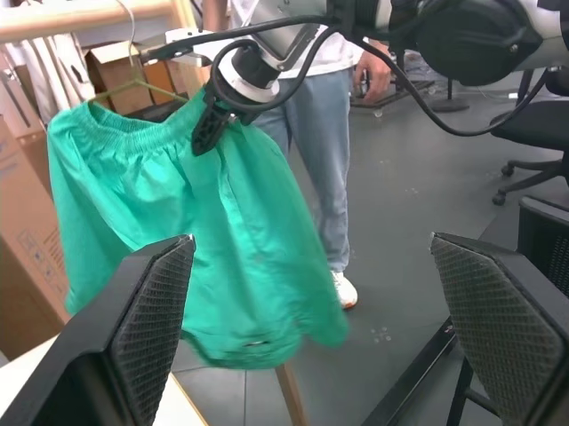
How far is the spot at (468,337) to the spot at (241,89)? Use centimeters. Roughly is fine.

30 centimeters.

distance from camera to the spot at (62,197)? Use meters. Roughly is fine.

0.38 meters.

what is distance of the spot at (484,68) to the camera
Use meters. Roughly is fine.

0.26 meters.

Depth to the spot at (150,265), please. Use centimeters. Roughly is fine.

8 centimeters.

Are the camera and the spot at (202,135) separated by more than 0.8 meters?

No.

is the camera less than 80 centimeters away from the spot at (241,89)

Yes.

